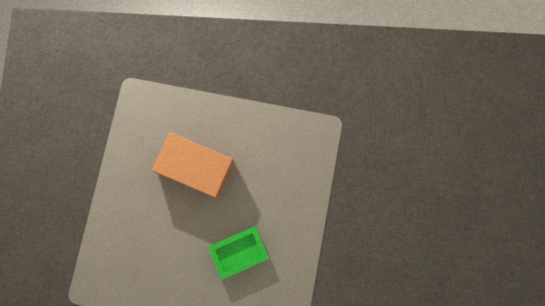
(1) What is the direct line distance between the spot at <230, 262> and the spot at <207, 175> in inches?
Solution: 5.5
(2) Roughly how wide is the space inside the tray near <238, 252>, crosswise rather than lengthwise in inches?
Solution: 1.5
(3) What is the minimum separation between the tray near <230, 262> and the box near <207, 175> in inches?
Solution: 2.5
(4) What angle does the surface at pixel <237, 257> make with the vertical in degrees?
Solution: 90
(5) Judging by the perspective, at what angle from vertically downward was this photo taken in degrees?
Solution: 10
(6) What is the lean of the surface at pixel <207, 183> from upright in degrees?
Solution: 90
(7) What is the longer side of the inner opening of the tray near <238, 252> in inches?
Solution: 2.5
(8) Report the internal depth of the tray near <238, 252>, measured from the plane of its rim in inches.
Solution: 0.3
